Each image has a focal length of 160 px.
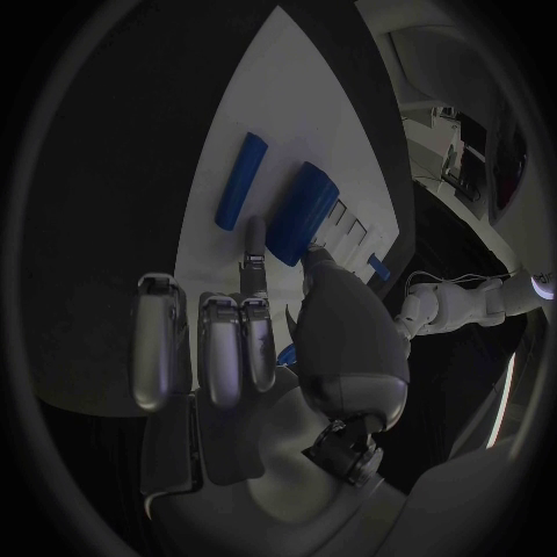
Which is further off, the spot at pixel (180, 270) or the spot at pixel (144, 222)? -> spot at pixel (180, 270)
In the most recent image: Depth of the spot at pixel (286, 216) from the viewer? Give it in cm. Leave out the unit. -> 11
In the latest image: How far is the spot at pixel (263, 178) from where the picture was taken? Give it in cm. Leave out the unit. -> 11
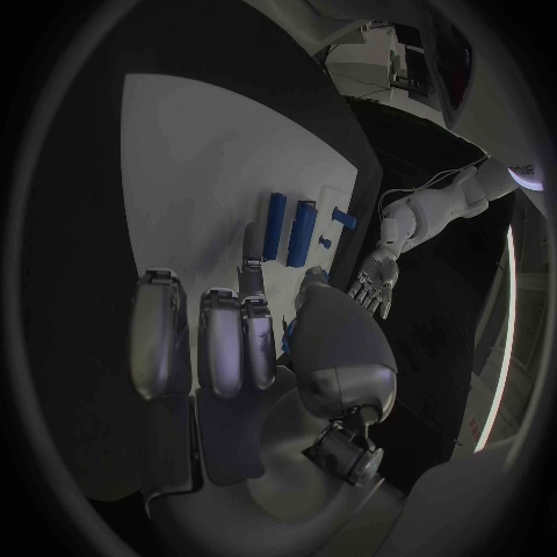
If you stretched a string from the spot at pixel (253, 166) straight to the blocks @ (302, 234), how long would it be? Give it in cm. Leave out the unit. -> 8
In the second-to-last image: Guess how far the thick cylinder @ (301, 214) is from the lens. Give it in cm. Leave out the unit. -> 11
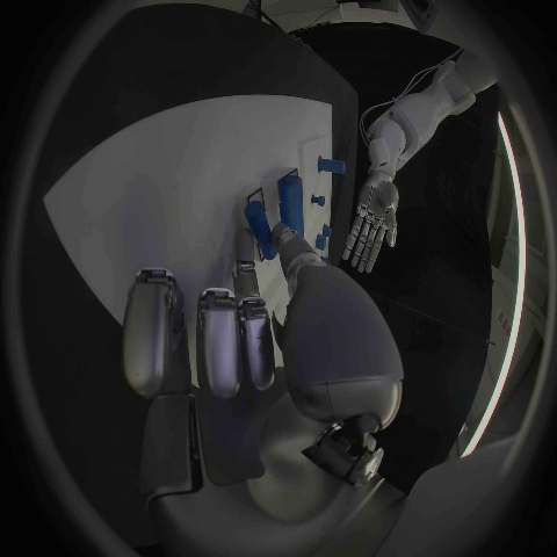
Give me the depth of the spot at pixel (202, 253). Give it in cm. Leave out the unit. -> 12
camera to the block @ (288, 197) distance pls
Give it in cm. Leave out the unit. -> 15
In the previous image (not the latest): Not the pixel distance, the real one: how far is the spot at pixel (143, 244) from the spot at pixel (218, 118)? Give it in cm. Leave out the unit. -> 9
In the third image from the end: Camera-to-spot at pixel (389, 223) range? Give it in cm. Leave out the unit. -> 24
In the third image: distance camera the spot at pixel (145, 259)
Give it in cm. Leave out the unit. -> 8
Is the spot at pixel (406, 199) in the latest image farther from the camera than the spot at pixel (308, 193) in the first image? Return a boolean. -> true
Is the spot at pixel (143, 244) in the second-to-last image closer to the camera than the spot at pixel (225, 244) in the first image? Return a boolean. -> true
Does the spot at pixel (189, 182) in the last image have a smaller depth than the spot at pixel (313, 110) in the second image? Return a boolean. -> true
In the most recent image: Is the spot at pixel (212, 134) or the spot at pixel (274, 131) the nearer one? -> spot at pixel (212, 134)
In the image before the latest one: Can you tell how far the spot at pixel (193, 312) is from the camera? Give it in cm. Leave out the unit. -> 14
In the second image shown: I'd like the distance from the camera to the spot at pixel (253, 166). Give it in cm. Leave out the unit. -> 13
